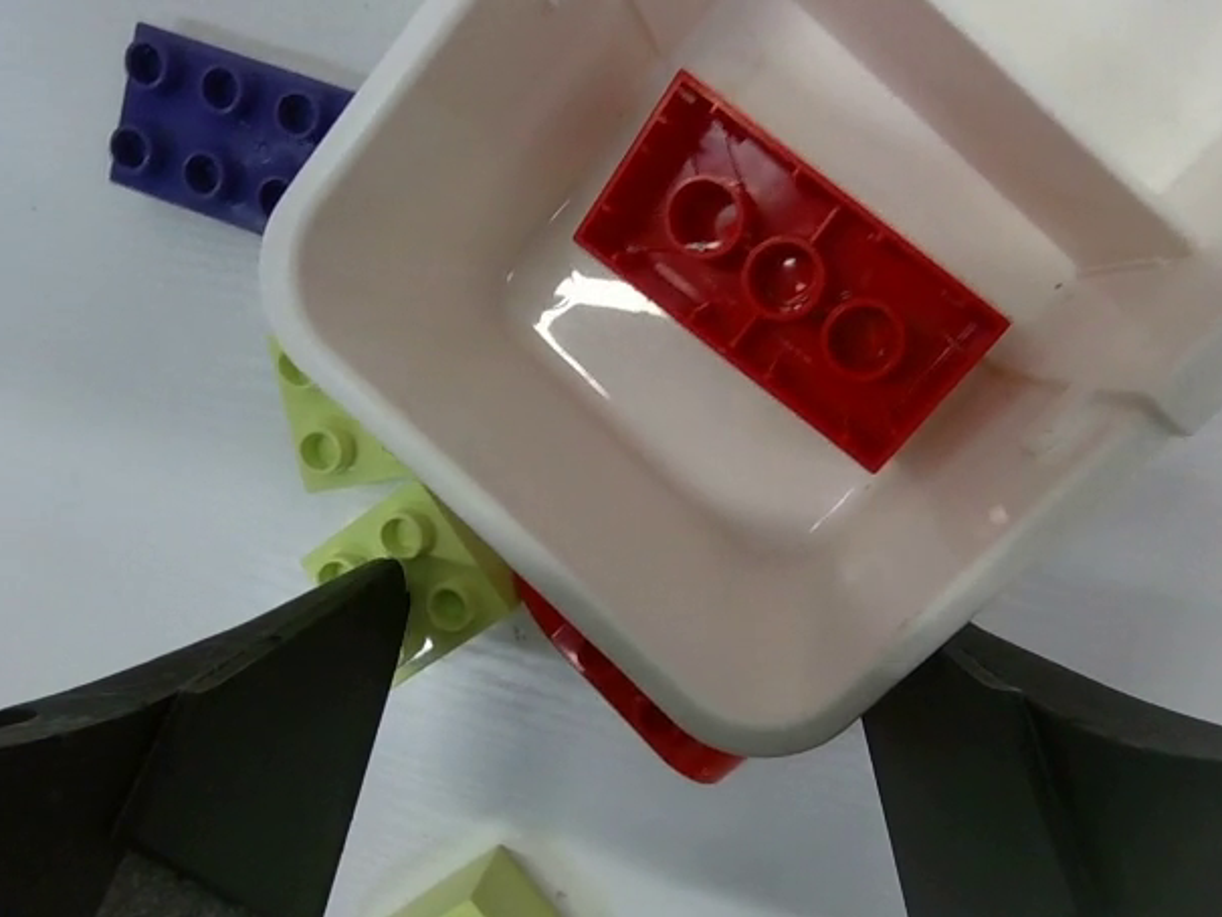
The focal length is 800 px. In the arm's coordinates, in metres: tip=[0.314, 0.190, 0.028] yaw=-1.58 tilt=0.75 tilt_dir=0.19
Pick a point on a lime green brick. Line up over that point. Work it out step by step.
Lime green brick: at (461, 584)
Spot straight below the gripper: (635, 563)
Offset right in the image ≈ -0.028 m
Offset up in the image ≈ 0.000 m
Image right, in the arm's axes = (cos(yaw), sin(yaw)) = (cos(-1.58), sin(-1.58)) = (-0.009, -1.000)
Image up, in the arm's axes = (-sin(yaw), cos(yaw)) = (1.000, -0.009)
Move = offset right × image right + offset up × image up = -0.028 × (-0.009, -1.000) + 0.000 × (1.000, -0.009) = (0.000, 0.028) m
New position = tip + move = (0.314, 0.190) + (0.000, 0.028) = (0.314, 0.218) m
Distance to move = √(0.000² + 0.028²) = 0.028 m
Lined up already (within 0.02 m)? 0.028 ≥ 0.02, so no
